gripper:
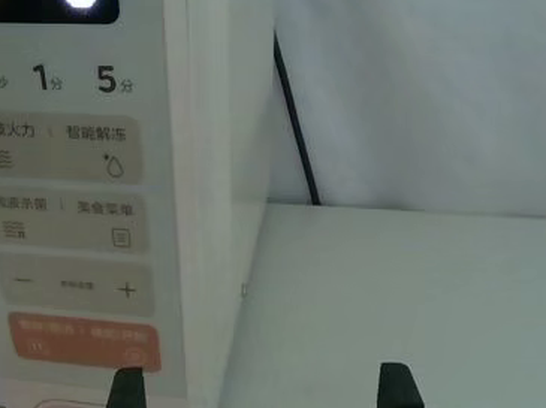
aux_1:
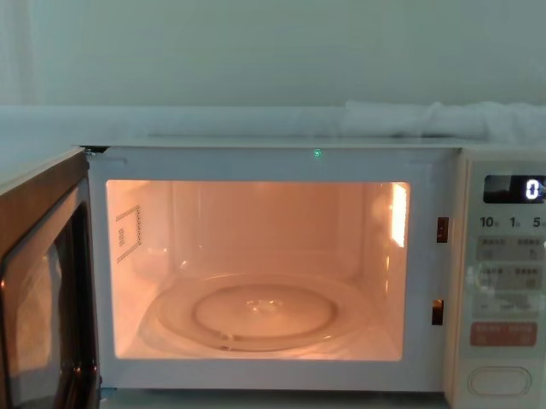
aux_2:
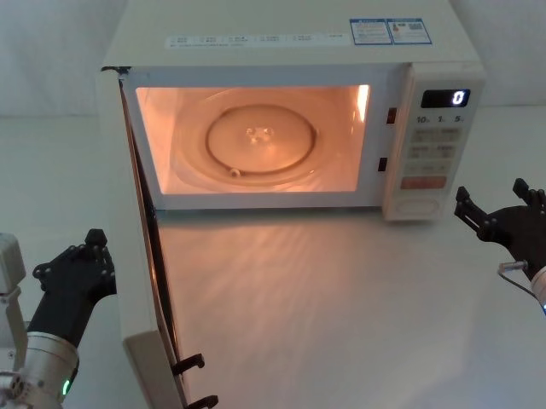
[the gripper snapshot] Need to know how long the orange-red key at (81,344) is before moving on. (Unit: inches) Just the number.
2.3
